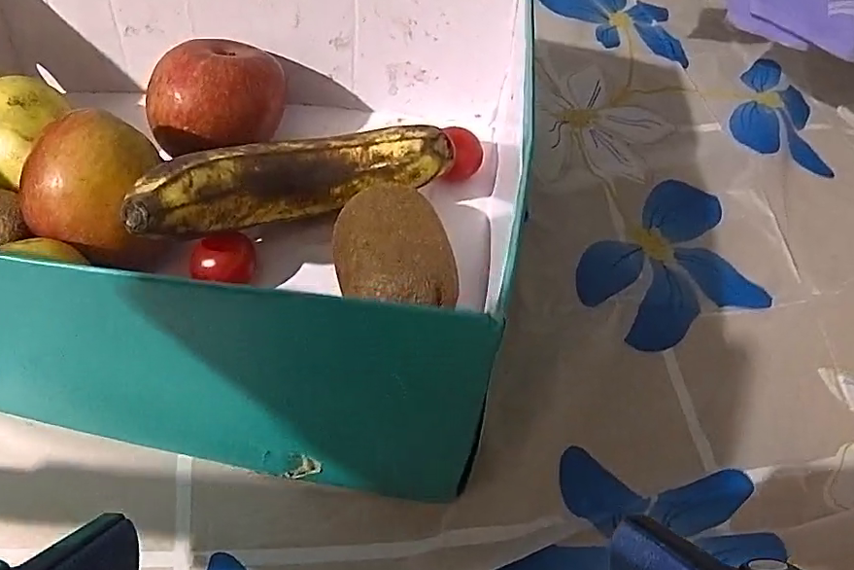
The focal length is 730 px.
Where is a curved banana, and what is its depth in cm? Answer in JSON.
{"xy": [214, 191], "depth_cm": 25.1}
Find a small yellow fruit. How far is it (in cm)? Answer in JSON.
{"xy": [14, 107], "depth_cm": 28.7}
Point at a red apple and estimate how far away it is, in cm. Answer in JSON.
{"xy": [214, 94], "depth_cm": 29.1}
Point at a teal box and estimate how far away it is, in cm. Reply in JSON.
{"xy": [387, 23], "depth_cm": 31.5}
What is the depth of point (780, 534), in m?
0.234
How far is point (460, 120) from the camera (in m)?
0.353
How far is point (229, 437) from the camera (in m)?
0.229
